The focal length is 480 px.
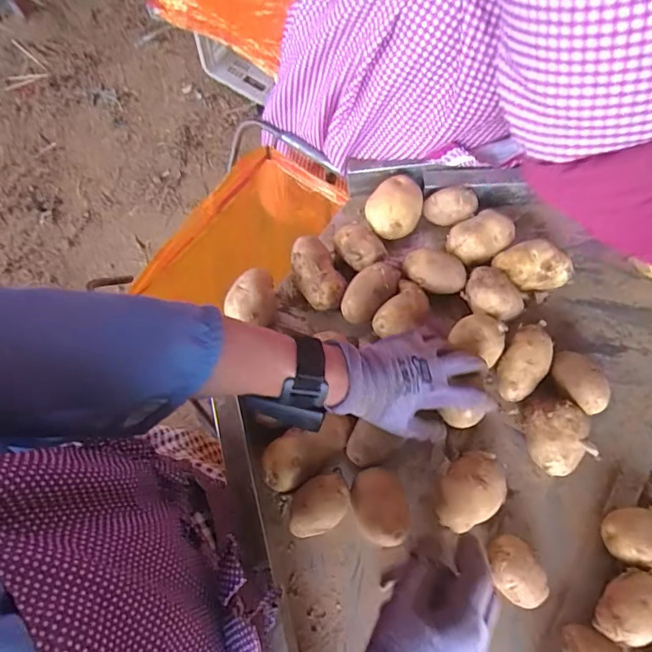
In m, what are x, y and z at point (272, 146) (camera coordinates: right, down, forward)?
(-0.084, -0.282, 0.757)

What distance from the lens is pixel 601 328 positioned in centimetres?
55.9

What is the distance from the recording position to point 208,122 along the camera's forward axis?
1.905 m

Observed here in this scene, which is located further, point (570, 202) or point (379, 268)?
point (379, 268)

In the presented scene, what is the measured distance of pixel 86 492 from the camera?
23.1 cm

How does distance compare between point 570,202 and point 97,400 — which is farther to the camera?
point 570,202

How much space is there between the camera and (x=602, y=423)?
1.674 ft

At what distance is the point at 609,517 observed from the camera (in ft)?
1.478

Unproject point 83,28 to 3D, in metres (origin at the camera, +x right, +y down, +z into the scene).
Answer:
(-1.102, -1.352, 2.180)

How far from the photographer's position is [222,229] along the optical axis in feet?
3.275

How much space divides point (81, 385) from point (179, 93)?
2.022 metres

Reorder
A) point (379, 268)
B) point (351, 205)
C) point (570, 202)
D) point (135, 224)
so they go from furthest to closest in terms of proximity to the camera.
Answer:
point (135, 224), point (351, 205), point (379, 268), point (570, 202)

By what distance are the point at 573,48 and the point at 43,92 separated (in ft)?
6.850

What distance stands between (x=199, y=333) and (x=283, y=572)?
268 mm

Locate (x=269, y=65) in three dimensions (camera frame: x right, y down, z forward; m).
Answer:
(-0.190, -0.882, 1.624)

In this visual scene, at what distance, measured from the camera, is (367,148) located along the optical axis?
22.79 inches

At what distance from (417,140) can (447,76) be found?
0.083 m

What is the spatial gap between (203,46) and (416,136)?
189.0 centimetres

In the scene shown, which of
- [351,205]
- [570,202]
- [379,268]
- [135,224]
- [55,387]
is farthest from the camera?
[135,224]

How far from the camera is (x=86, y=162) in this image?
1.798 meters

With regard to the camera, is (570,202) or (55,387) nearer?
(55,387)

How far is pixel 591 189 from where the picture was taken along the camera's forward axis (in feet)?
1.134

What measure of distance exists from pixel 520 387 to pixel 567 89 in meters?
0.302
